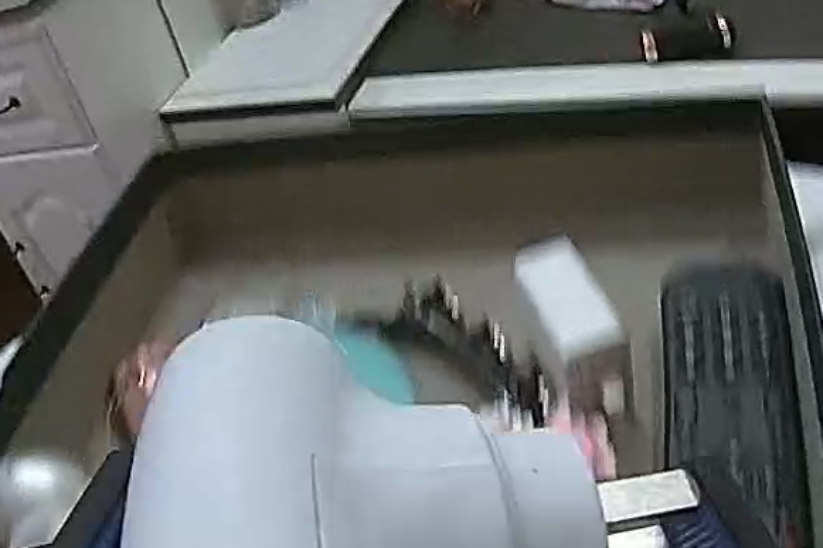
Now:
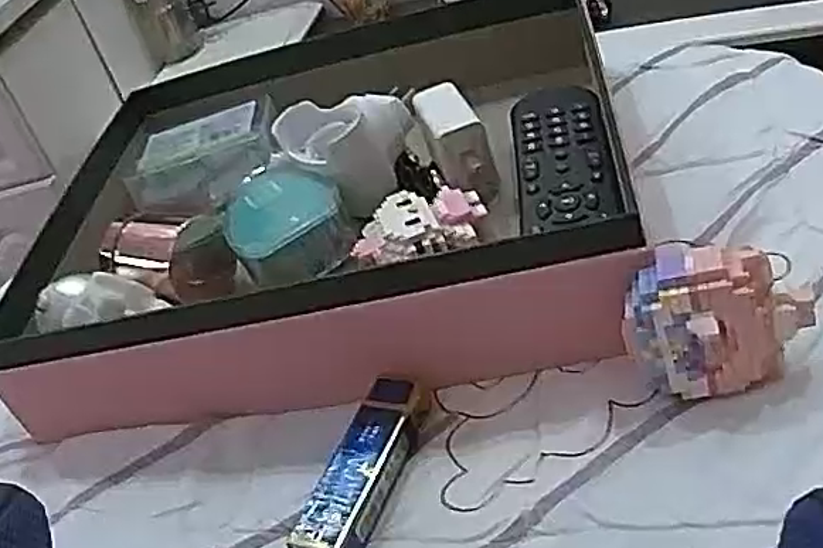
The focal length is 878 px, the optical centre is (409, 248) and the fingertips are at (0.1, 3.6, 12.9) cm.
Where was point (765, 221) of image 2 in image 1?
out of view
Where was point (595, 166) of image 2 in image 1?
[776, 420]
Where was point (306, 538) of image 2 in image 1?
out of view
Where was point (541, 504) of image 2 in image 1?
out of view
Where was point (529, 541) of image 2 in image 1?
out of view
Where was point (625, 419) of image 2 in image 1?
out of view
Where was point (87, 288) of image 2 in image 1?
[61, 480]
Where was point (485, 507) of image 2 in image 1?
out of view
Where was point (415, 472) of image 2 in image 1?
out of view
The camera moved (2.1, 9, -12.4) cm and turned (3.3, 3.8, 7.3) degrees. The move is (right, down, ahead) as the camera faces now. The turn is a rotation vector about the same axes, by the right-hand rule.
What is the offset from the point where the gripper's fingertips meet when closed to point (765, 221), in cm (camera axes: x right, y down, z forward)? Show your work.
In image 1: out of view, so can't triangulate
Depth: about 33.5 cm
Right of the camera: about 14.5 cm
Down from the camera: about -1.1 cm
Offset = (right, down, depth) - fingertips = (14.5, -1.1, 33.5) - (0.1, 3.6, 12.9) = (14.4, -4.7, 20.6) cm
Between the fingers? no
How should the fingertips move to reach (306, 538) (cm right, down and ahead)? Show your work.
In image 1: out of view, so can't triangulate
Depth: about 26.8 cm
Right of the camera: about -3.3 cm
Down from the camera: about 9.3 cm
Offset = (right, down, depth) - fingertips = (-3.3, 9.3, 26.8) - (0.1, 3.6, 12.9) = (-3.4, 5.7, 13.9) cm
Between the fingers? no
